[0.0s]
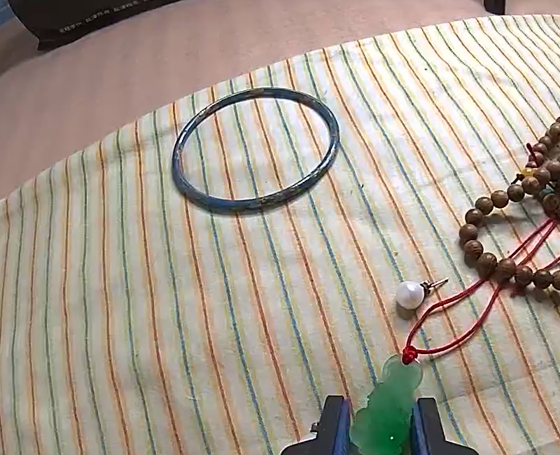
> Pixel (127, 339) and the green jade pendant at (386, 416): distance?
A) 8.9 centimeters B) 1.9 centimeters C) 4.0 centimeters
A)
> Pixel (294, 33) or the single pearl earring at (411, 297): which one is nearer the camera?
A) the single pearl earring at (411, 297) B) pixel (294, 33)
A)
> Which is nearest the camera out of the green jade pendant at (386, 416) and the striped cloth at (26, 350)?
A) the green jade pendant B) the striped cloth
A)
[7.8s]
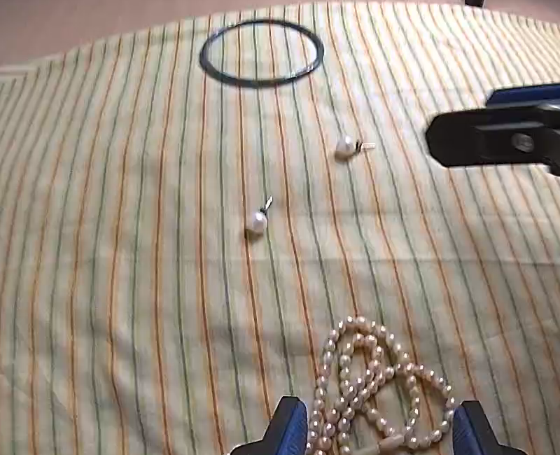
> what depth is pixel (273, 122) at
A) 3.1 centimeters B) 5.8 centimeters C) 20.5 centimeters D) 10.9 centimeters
C)
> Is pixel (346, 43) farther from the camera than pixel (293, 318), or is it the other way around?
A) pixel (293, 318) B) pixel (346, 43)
B)
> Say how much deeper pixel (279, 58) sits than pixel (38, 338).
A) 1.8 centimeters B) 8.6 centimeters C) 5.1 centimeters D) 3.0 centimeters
B)
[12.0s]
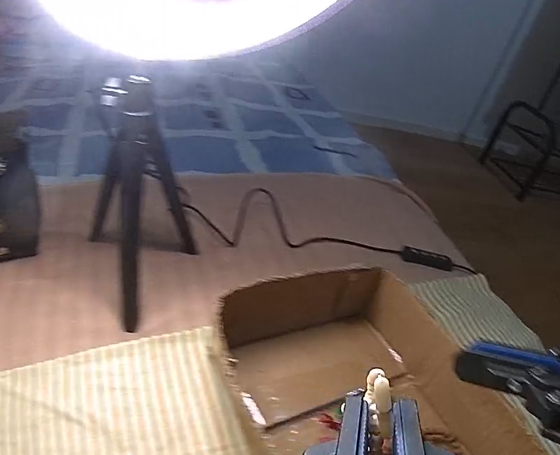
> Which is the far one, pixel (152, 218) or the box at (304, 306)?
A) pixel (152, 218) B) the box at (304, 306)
A)
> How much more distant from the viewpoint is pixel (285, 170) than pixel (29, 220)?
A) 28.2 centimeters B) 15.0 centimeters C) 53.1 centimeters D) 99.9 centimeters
A)
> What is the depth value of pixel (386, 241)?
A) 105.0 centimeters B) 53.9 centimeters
B)
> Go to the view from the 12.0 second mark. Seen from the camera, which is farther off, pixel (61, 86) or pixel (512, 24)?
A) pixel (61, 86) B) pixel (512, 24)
B)
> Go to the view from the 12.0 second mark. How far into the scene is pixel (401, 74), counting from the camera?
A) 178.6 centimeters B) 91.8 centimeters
A)
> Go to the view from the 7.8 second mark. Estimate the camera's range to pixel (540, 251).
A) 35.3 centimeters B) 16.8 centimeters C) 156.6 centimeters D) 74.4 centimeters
B)
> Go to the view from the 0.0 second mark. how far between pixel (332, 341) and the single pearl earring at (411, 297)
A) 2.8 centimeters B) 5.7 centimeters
A)
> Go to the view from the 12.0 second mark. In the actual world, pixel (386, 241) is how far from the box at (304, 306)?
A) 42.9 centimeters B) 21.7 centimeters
B)
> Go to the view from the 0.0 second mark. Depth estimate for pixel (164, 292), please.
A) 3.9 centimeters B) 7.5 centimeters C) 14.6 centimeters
C)
